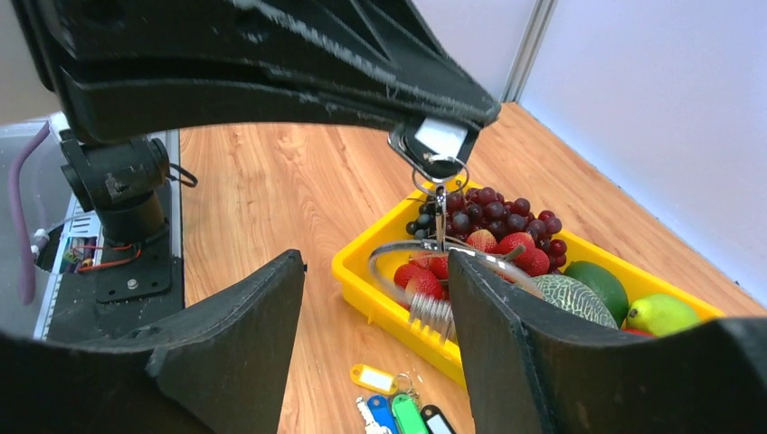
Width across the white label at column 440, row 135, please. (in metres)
~0.014 m.
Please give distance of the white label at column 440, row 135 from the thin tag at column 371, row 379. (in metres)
~0.317 m.
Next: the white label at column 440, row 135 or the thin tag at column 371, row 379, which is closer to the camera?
The white label.
